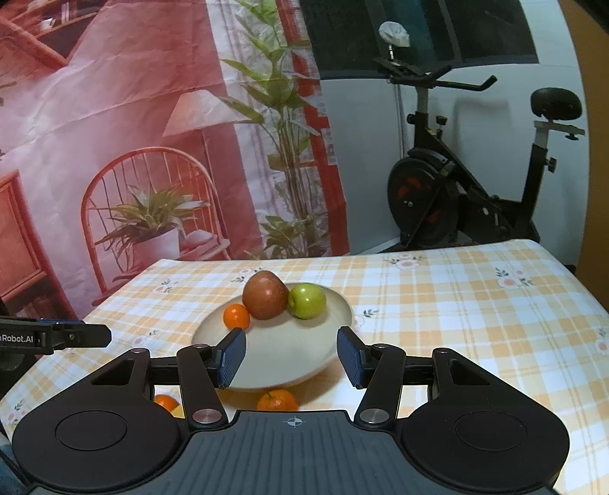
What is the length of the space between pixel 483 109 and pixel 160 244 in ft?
4.77

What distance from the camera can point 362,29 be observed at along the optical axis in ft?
4.28

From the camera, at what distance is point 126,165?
0.64 metres

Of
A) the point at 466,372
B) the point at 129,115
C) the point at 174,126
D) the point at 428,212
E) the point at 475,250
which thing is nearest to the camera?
the point at 466,372

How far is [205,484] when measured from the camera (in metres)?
0.04

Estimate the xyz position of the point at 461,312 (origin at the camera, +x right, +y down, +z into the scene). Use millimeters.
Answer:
(206, 56, 298)

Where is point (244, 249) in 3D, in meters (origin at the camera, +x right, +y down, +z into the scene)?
(-0.153, -0.056, 0.923)

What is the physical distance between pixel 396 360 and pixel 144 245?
2.586 feet

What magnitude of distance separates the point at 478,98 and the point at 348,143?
2.440 feet

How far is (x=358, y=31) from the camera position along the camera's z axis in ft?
4.29

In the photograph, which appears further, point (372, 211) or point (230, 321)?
point (372, 211)

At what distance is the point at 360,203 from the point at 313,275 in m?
1.16

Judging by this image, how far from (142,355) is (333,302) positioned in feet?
0.96

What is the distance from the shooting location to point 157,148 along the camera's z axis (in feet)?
2.21

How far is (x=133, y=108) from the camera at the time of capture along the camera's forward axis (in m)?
0.60

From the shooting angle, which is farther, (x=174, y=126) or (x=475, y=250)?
(x=174, y=126)

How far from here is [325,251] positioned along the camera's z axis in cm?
111.5

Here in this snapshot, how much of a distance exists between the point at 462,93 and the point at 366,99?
539 mm

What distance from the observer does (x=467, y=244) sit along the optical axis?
1162 millimetres

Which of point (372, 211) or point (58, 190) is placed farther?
point (372, 211)

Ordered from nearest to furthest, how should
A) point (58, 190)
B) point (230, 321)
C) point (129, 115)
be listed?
point (230, 321)
point (58, 190)
point (129, 115)

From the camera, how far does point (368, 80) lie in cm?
130.7

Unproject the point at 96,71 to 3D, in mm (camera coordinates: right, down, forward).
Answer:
(-527, -526, 493)
